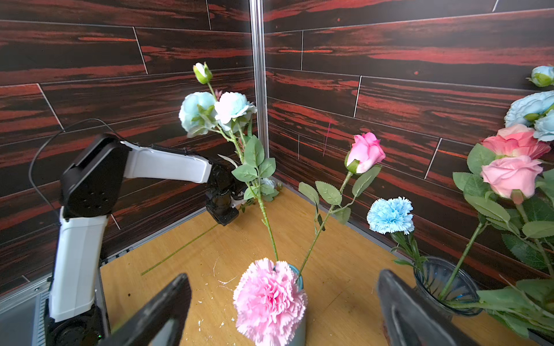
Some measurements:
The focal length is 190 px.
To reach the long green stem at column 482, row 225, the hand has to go right.
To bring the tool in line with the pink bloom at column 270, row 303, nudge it left.
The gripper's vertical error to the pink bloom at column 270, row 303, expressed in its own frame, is 0.107 m down.
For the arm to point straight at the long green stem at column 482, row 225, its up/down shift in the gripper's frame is 0.140 m down.
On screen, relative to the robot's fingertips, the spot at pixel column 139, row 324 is lower.
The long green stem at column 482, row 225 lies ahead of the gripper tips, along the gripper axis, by 0.201 m.
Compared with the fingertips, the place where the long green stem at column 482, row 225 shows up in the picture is higher.
